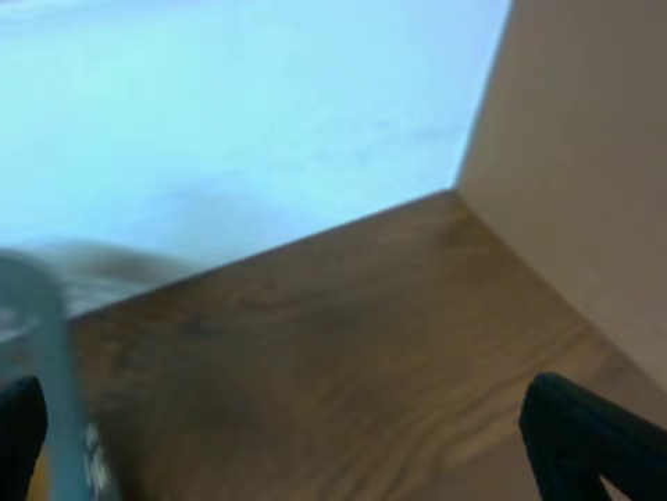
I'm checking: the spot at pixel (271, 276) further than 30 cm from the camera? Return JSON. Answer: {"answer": true}
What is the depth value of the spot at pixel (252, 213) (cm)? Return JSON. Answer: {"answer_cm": 58.9}
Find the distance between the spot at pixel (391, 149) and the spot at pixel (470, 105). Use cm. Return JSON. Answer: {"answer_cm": 12.9}
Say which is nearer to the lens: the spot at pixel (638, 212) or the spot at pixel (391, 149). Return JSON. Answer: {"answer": "spot at pixel (638, 212)"}
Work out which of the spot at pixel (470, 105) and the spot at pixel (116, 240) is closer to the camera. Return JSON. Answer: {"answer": "spot at pixel (116, 240)"}
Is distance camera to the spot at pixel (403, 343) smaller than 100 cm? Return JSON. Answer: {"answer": true}
